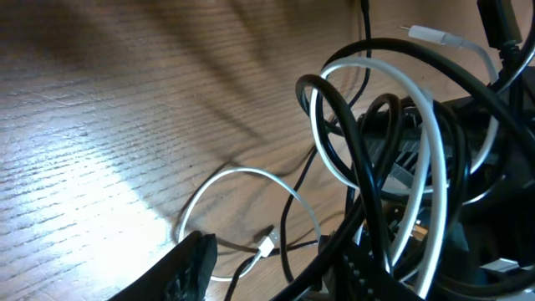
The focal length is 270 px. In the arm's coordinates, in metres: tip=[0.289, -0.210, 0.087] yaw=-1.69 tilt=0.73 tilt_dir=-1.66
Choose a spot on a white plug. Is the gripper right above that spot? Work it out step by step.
White plug: at (267, 245)
Where the gripper would land: (159, 154)
Gap right in the picture ≈ 0.086 m
Gap up in the picture ≈ -0.127 m
Picture right, in the arm's axes = (cos(yaw), sin(yaw)) = (cos(-1.69), sin(-1.69)) = (-0.119, -0.993)
Picture up, in the arm's axes = (-sin(yaw), cos(yaw)) = (0.993, -0.119)
Move = gap right · picture right + gap up · picture up = 0.086 · (-0.119, -0.993) + (-0.127) · (0.993, -0.119) = (-0.136, -0.070) m
New position = tip + move = (0.289, -0.210) + (-0.136, -0.070) = (0.153, -0.280) m
Distance to move = √((-0.136)² + (-0.070)²) = 0.153 m
Lined up (within 0.02 m)? 0.153 ≥ 0.02, so no
